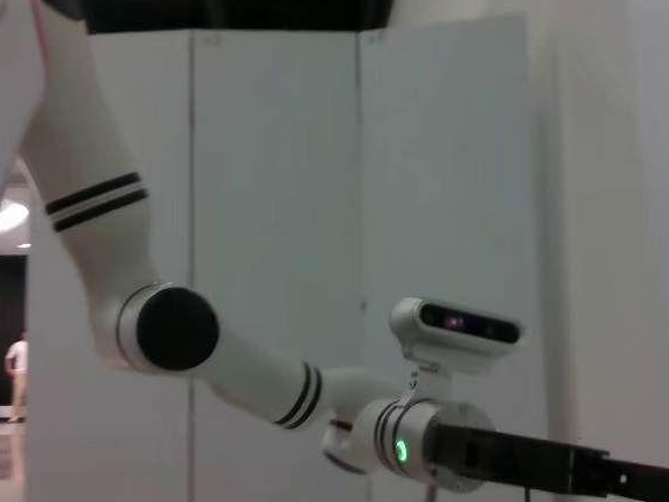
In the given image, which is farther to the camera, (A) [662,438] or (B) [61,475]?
(B) [61,475]

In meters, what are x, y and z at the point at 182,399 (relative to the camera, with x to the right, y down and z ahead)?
(-0.306, 0.300, 1.420)

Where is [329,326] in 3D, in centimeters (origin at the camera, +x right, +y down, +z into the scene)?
(-1.1, 16.0, 147.3)

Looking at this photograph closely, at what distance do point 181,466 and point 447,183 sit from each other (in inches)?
31.16

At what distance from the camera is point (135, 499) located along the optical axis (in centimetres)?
140.0

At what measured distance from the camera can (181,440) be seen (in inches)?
55.64

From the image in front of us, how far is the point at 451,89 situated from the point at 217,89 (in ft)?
1.648

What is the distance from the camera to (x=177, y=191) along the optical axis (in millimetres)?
1497

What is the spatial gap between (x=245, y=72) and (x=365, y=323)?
59.8 cm

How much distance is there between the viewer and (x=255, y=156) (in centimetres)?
151.0

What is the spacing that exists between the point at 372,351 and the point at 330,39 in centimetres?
67.2

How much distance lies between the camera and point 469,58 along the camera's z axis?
58.41 inches

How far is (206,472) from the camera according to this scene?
1.417 metres

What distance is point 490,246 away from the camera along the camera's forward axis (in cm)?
144.8

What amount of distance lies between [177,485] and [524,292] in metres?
0.799

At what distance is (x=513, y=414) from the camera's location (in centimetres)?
139.9

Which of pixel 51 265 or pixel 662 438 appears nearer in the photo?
pixel 662 438

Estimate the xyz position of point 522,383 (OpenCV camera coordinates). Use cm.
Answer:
(37.8, 26.6, 140.5)

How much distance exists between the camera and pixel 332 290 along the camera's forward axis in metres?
1.481

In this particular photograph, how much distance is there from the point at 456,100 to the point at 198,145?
0.557m

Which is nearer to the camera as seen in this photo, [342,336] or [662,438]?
[662,438]
